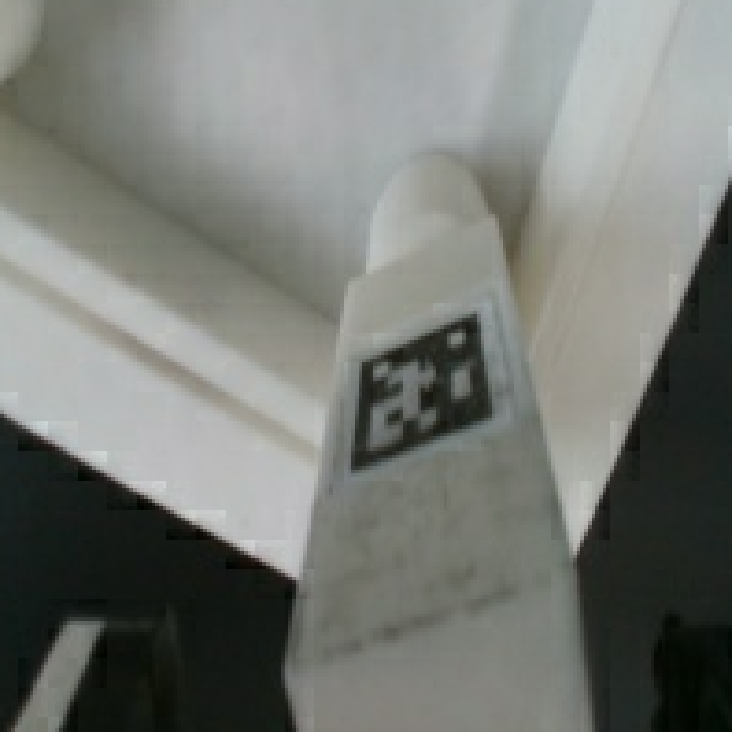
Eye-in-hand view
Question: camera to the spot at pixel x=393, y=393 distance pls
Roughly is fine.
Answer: ~9 cm

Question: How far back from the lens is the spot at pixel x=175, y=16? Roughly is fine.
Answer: ~14 cm

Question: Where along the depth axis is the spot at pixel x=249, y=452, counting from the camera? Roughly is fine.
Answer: ~14 cm

